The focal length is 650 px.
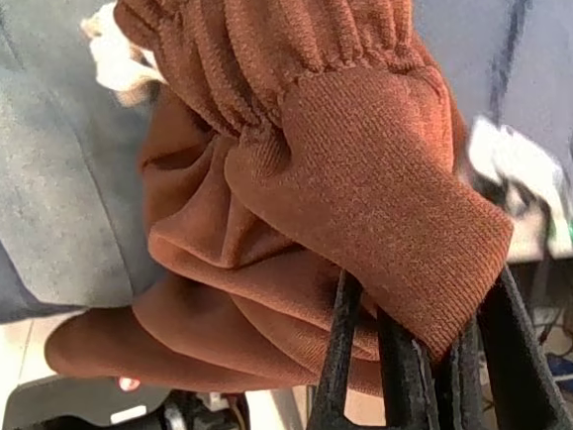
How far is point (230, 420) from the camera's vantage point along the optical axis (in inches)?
36.46

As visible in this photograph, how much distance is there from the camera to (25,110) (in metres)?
0.333

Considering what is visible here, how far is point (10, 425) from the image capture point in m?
0.732

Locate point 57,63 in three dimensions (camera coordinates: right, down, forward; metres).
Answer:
(-0.113, -0.075, 0.339)

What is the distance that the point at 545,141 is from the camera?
58.9 centimetres

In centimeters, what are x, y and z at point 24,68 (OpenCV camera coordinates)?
(-12.6, -7.1, 33.2)

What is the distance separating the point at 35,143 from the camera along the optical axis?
336 mm

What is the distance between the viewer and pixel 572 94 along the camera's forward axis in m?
0.600

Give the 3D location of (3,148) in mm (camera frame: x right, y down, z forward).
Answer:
(-135, -32, 327)

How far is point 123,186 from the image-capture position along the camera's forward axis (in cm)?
35.9

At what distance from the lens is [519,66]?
553 mm

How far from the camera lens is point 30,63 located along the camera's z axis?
33.3cm
